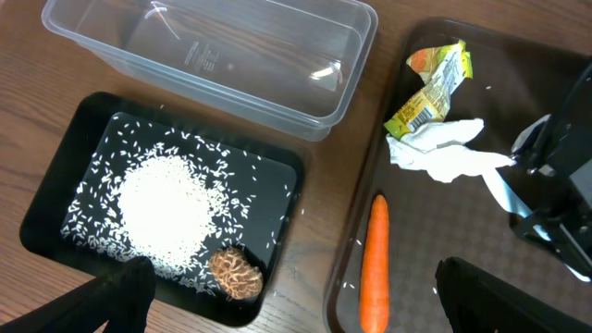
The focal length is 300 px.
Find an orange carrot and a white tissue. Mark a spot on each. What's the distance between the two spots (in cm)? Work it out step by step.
Orange carrot: pixel (375, 296), depth ≈ 30.3 cm
White tissue: pixel (430, 151), depth ≈ 32.5 cm
Offset in the image plane ≈ 16.2 cm
Depth offset = 32.5 - 30.3 = 2.2 cm
Total distance = √(offset in the image plane² + depth offset²) = √(16.2² + 2.2²) = 16.3 cm
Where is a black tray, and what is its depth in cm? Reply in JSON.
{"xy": [449, 217], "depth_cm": 34.2}
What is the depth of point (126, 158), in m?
0.37
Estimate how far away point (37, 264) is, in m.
0.35
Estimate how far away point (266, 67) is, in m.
0.38
